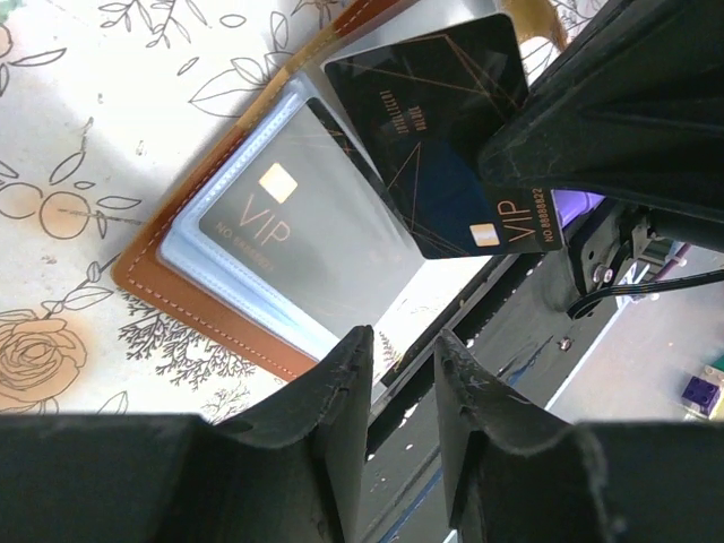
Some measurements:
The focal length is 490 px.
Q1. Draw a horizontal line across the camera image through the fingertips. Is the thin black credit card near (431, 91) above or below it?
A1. above

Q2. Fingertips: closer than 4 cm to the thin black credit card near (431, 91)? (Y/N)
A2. N

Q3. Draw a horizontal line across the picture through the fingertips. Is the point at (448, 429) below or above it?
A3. below

